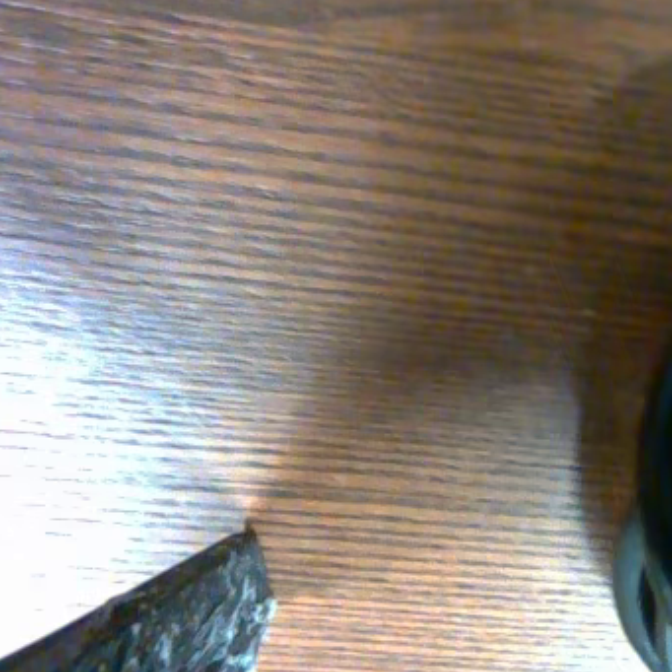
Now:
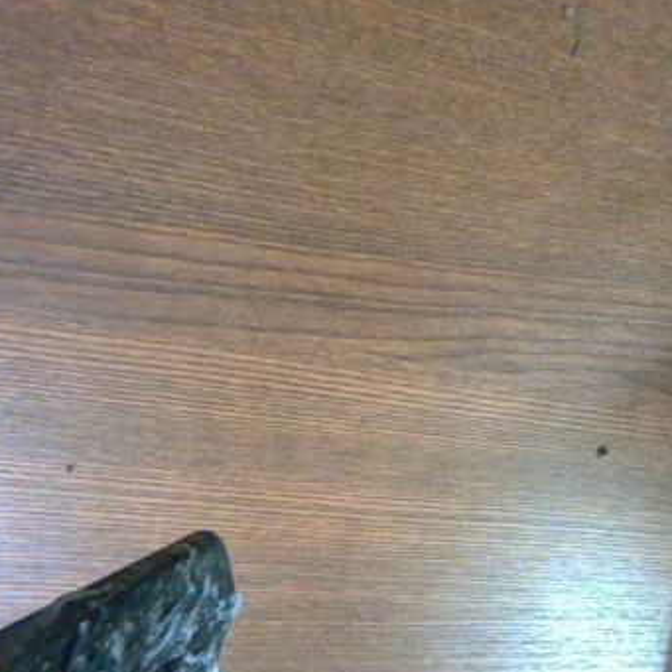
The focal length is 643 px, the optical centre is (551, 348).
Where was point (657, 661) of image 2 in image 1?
out of view
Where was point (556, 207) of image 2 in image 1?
out of view
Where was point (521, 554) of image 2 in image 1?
[422, 577]
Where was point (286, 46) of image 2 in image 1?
out of view
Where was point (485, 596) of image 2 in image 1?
[346, 667]
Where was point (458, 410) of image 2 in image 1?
[135, 161]
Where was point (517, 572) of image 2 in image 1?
[419, 618]
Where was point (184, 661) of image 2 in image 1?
on the gripper
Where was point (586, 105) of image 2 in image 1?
out of view
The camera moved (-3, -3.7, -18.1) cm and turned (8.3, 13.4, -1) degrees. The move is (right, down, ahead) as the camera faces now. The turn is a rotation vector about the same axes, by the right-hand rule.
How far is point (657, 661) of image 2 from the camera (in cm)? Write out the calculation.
Same point in image 1: out of view, so can't triangulate
Depth by eye ≈ 30.1 cm
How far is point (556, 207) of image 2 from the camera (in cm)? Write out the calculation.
Same point in image 1: out of view, so can't triangulate
Depth by eye ≈ 23.9 cm
